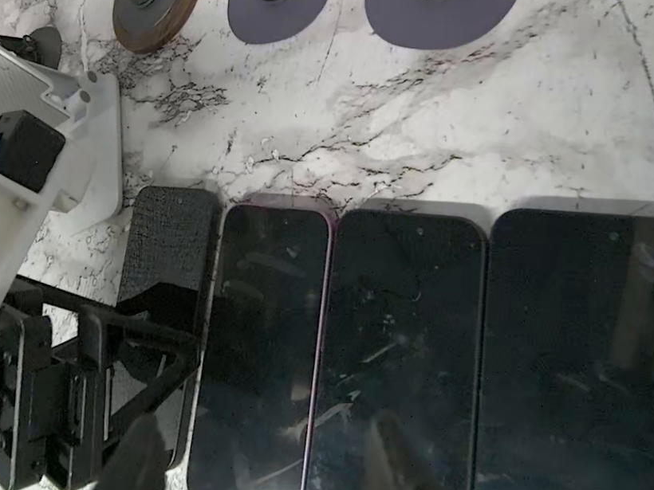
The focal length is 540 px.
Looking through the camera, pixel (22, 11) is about 0.479 meters away.
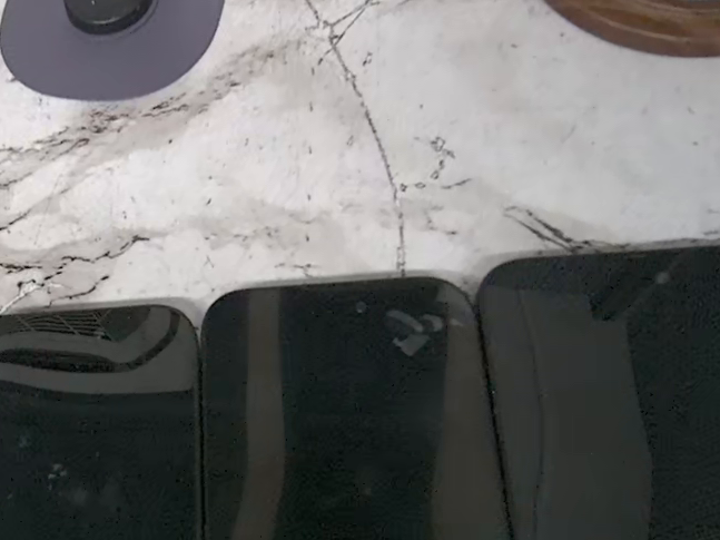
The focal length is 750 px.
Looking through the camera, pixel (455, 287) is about 0.217 meters away.
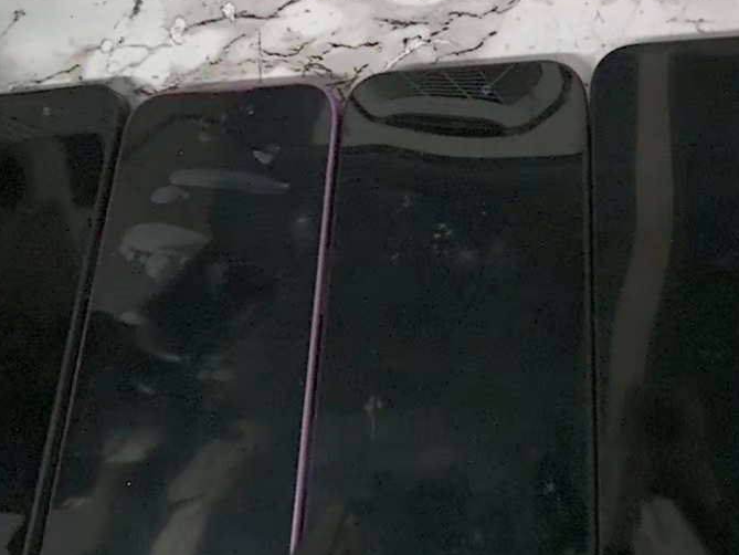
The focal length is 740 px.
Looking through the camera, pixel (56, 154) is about 0.249 meters away.
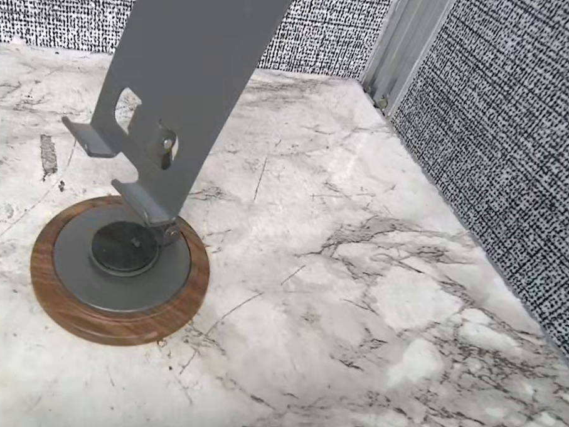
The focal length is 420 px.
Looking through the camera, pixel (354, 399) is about 0.205 meters away.
